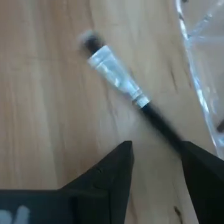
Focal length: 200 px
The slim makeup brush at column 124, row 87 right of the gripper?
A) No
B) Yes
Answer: A
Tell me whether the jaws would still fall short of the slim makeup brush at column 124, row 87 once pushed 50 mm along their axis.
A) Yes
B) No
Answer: B
